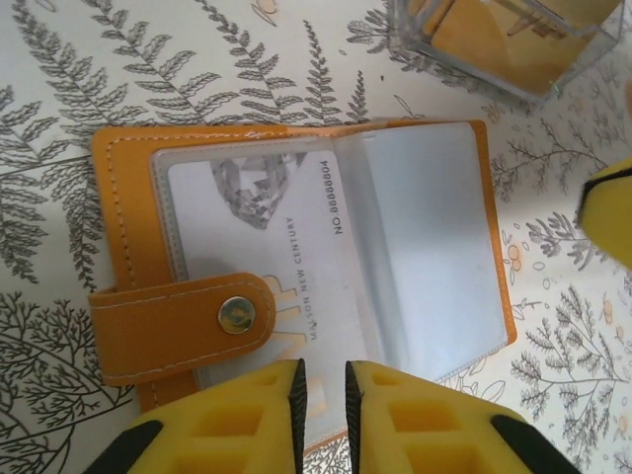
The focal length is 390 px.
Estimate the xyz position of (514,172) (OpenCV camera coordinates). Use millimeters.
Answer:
(104, -35, 204)

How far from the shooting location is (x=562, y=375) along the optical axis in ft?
0.67

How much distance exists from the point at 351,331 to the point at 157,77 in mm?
99

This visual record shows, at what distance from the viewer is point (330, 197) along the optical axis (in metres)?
0.13

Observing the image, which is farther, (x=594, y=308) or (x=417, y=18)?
(x=594, y=308)

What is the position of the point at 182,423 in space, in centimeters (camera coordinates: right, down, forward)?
(-2.3, 3.1, 6.3)

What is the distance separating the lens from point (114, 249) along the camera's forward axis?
0.10 m

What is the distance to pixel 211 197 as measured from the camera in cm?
10.9

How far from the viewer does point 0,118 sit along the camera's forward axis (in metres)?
0.09

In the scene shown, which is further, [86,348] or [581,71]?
[581,71]

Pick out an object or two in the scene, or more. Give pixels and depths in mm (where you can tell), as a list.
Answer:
- snap strap (179, 322): 93 mm
- clear box (503, 39)
- pale credit card (252, 223): 114 mm

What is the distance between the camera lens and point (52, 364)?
9.3 cm

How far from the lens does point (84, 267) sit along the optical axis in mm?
99

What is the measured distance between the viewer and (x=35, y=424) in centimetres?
9.0

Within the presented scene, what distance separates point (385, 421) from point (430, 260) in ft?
0.30

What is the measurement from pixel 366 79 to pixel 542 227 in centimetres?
13.2

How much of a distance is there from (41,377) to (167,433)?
0.175 feet

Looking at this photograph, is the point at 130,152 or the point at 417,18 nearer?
the point at 130,152
